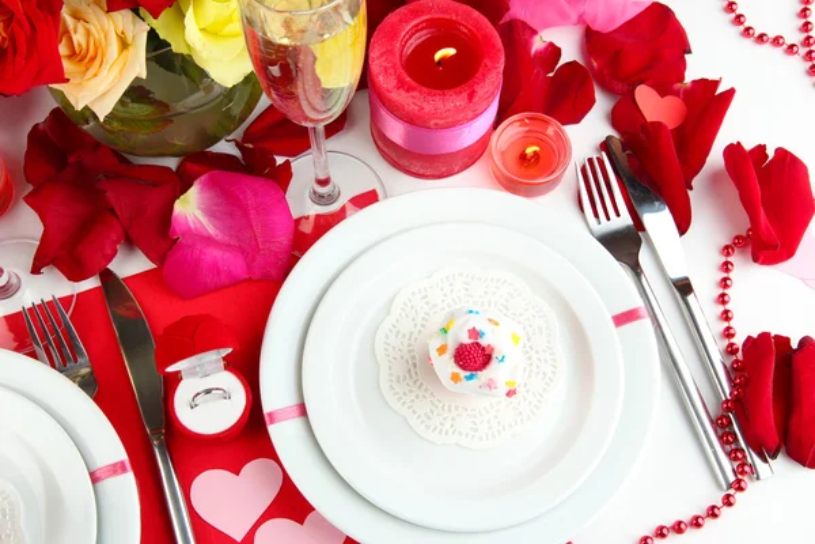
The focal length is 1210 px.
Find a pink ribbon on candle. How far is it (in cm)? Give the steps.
Pixel: (432, 135)
Endpoints: (371, 120), (488, 129)
Span in the image = sqrt((488 - 371)^2 + (129 - 120)^2) = 117 px
Physical span: about 7.1 cm
Distance = focal length * physical span / span in the image = 1210 * 7.1 / 117 = 73.4 cm
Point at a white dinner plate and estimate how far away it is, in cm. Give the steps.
Pixel: (458, 468)
Endpoints: (306, 348), (616, 425)
Span in the image = sqrt((616 - 306)^2 + (425 - 348)^2) = 319 px
Physical span: about 17.8 cm
Distance = focal length * physical span / span in the image = 1210 * 17.8 / 319 = 67.5 cm
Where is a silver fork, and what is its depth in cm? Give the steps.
Pixel: (628, 255)
Endpoints: (587, 159), (728, 488)
Span in the image = sqrt((728 - 587)^2 + (488 - 159)^2) = 358 px
Physical span: about 22.0 cm
Distance = focal length * physical span / span in the image = 1210 * 22.0 / 358 = 74.4 cm
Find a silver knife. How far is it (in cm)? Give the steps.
Pixel: (682, 283)
Endpoints: (611, 136), (764, 479)
Span in the image = sqrt((764 - 611)^2 + (479 - 136)^2) = 376 px
Physical span: about 23.0 cm
Distance = focal length * physical span / span in the image = 1210 * 23.0 / 376 = 74.0 cm
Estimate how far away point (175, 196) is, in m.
0.735
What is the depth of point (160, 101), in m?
0.697
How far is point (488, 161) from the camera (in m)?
0.775
